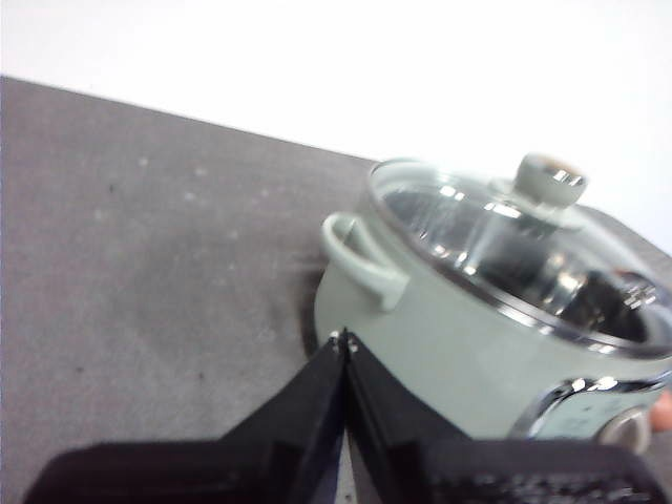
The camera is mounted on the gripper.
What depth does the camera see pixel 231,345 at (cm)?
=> 36.3
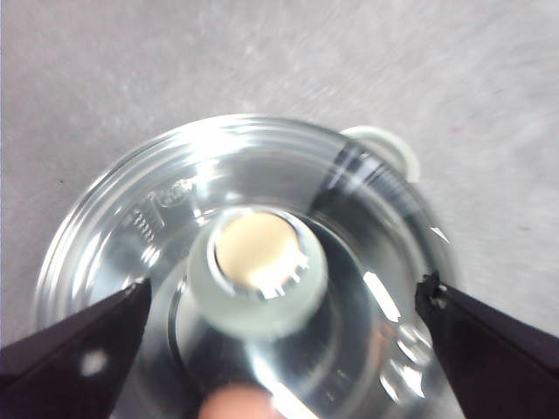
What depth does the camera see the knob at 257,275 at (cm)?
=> 18.4
